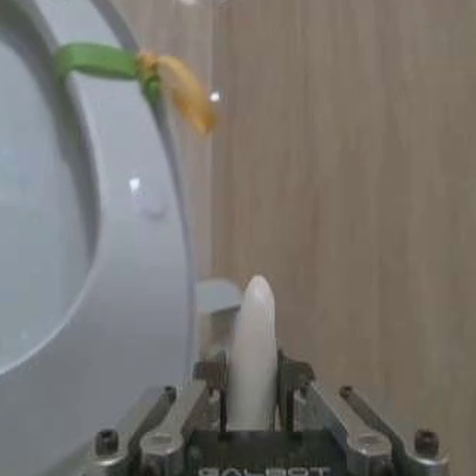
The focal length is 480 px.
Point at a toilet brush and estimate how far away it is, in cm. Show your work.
Location: (253, 341)
Opposite edges: (229, 353), (276, 353)
Size in pixels = 276 - 229 = 47 px
True size ≈ 1.9 cm
Depth = focal length * true size / size in pixels = 480 * 1.9 / 47 = 19.4 cm
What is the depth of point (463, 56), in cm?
58.3
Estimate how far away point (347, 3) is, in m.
0.748
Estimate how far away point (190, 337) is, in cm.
42.8
